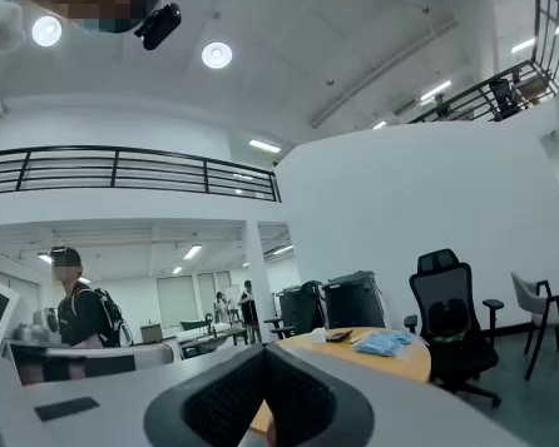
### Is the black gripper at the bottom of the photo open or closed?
The gripper looks closed, with its two black fingers meeting at the front.

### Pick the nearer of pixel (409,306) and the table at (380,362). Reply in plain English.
The table at (380,362) is in front.

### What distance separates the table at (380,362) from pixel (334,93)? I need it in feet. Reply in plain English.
That's roughly 21.7 ft.

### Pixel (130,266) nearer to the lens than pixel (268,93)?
yes

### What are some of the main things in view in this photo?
The photo shows a black office chair, a wooden-topped table, desks, a person with a backpack, railings and ceiling lights.

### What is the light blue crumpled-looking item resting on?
the round-edged wooden table

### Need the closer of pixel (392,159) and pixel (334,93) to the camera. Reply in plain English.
Going with pixel (392,159).

